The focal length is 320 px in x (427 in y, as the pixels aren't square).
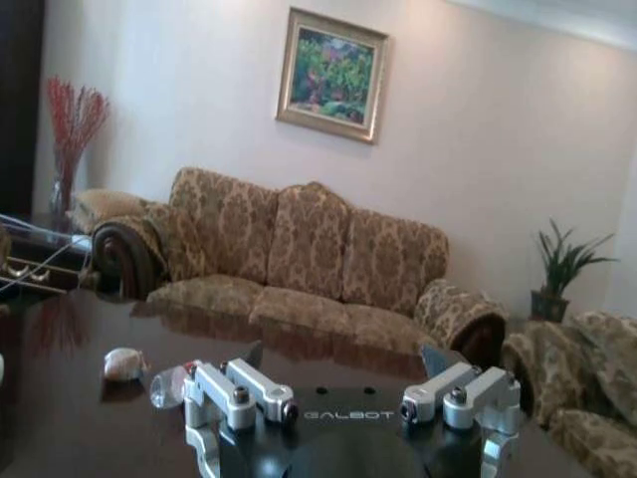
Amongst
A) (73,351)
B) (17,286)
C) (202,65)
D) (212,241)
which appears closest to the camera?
(73,351)

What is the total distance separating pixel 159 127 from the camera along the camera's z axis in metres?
2.495

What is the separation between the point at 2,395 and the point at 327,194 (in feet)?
6.414

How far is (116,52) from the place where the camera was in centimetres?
245.1

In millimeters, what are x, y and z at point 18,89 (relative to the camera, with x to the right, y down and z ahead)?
(-2118, -793, 2243)

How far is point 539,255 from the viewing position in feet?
8.866

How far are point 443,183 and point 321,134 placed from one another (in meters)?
1.030

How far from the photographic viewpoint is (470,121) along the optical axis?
8.621 feet

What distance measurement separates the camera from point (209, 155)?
252.7cm

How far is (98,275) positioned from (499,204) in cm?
283.7

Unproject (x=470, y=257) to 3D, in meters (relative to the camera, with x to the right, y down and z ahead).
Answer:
(1.218, 0.095, 2.676)

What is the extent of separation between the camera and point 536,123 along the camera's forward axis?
8.720 ft

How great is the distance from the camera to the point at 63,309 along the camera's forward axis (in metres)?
1.071

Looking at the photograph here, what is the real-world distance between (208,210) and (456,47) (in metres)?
2.142

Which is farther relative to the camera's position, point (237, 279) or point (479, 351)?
point (237, 279)

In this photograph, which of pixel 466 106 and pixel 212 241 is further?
pixel 466 106

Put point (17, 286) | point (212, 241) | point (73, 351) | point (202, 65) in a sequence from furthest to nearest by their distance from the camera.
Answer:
point (202, 65)
point (212, 241)
point (17, 286)
point (73, 351)

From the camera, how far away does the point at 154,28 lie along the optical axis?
8.056ft

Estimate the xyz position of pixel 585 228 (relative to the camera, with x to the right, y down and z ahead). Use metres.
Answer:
(2.209, -0.083, 2.713)

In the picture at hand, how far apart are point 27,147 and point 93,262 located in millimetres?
1329

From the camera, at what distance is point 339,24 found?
8.224ft

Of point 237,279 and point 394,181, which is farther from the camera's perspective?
point 394,181

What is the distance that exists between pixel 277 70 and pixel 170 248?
134.9 cm
